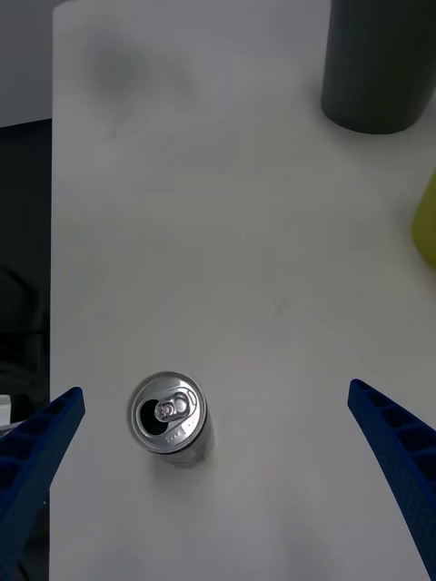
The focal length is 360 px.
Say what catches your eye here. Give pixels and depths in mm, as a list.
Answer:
- can (169,425): 226 mm

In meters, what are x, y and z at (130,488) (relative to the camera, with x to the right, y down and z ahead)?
(-0.069, 0.162, 0.292)

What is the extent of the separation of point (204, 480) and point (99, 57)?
74.5 cm

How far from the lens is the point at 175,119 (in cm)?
56.4

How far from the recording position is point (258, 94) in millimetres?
589

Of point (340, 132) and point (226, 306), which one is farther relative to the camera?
point (340, 132)

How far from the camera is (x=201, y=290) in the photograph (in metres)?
0.40

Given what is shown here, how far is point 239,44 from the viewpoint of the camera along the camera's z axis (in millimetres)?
680

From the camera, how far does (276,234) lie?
433mm

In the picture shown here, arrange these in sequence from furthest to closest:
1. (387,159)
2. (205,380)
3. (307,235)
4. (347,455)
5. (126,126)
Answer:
1. (126,126)
2. (387,159)
3. (307,235)
4. (205,380)
5. (347,455)

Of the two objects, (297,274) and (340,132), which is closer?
(297,274)

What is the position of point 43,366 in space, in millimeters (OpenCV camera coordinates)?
(-271, 116, 563)

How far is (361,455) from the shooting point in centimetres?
30.2

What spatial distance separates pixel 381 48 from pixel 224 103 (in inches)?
9.48

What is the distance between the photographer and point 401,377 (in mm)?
334

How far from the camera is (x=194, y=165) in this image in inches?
19.84

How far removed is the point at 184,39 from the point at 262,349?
66.5 centimetres

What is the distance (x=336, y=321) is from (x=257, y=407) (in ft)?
0.40
